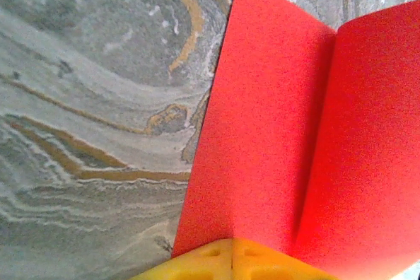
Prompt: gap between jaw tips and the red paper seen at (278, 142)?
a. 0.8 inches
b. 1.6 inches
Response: b

